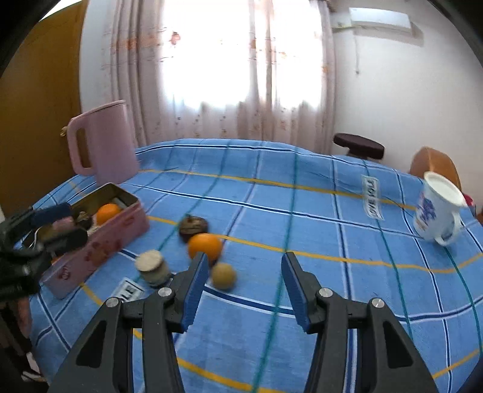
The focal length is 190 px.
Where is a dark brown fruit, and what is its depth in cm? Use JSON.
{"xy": [193, 226], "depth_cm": 23.0}
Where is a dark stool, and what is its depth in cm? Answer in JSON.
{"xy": [359, 145], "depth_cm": 152.6}
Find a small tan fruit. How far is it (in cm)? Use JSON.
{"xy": [223, 274], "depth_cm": 17.1}
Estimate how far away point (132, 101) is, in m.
0.758
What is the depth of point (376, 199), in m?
0.284
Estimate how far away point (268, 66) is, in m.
1.166
